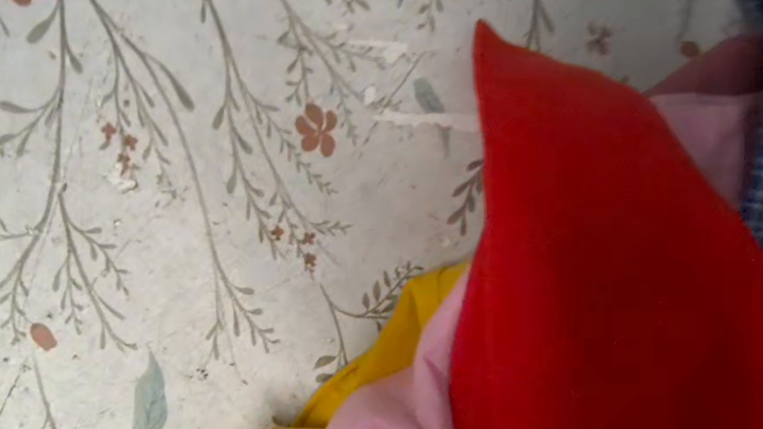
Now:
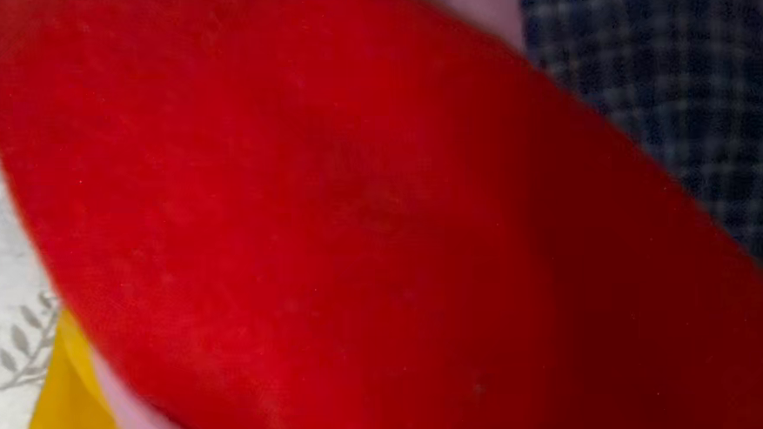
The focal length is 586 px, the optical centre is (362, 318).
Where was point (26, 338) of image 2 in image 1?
[380, 290]
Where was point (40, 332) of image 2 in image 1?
[388, 290]
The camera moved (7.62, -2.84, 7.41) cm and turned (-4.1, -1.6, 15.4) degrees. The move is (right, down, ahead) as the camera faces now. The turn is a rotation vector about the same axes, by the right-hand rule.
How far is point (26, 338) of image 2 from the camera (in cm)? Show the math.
In image 1: (380, 290)
Lens distortion: small
Corrected for the turn = (380, 290) rotated by (4.1, 1.6, -15.4) degrees = (383, 242)
Disparity in x = 383 - 26 = 357 px
Pixels from centre = 383 - 362 = 21 px
Depth = (focal length * move right - pixels from centre * move ahead) / disparity = (586 * 7.62 - 21 * 7.41) / 357 = (4465.32 - 155.61) / 357 = 4309.71 / 357 = 12.1 cm
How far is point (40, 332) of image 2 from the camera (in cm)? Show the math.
In image 1: (388, 290)
Lens distortion: small
Corrected for the turn = (388, 290) rotated by (4.1, 1.6, -15.4) degrees = (390, 240)
Disparity in x = 390 - 40 = 350 px
Pixels from centre = 390 - 362 = 28 px
Depth = (focal length * move right - pixels from centre * move ahead) / disparity = (586 * 7.62 - 28 * 7.41) / 350 = (4465.32 - 207.48) / 350 = 4257.84 / 350 = 12.2 cm
